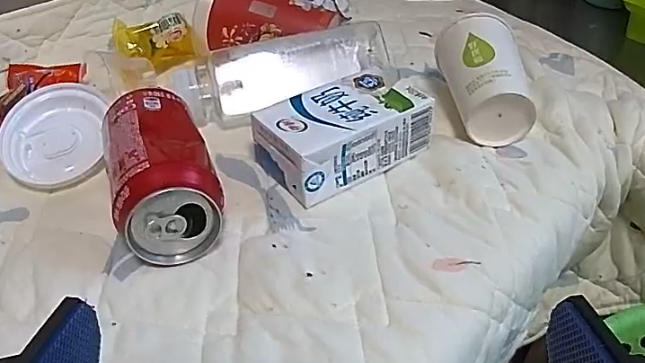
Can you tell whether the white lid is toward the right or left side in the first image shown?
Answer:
left
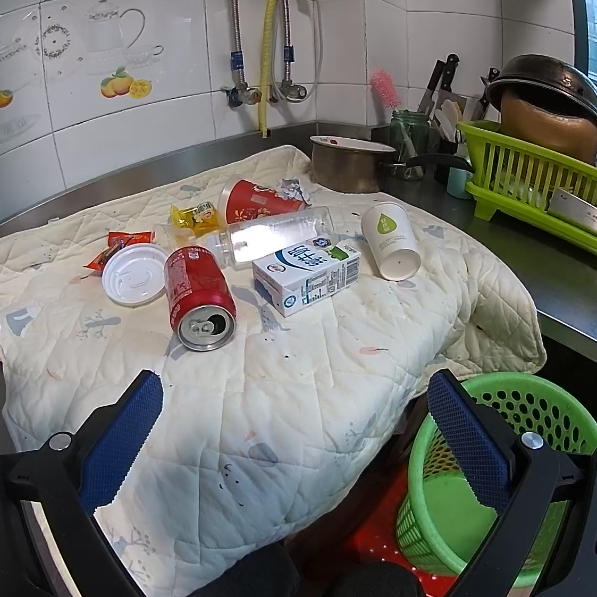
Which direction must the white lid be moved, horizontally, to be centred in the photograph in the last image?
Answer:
right
